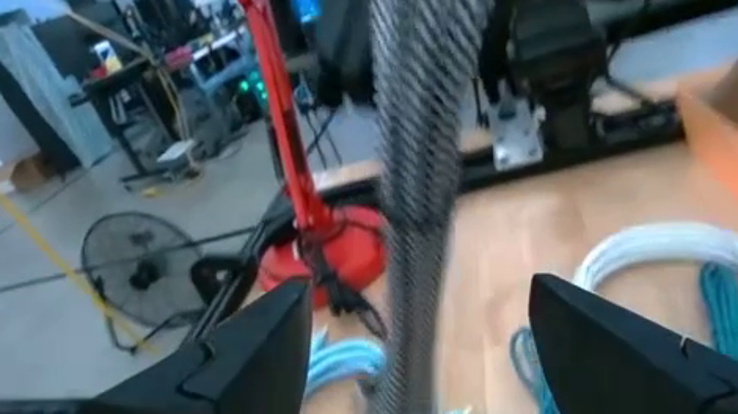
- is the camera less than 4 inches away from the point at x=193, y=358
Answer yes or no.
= yes
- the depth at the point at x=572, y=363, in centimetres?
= 9
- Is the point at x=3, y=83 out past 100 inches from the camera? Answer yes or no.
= yes
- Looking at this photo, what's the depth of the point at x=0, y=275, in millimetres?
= 3707
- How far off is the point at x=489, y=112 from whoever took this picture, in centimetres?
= 67
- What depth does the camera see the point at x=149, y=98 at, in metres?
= 4.49
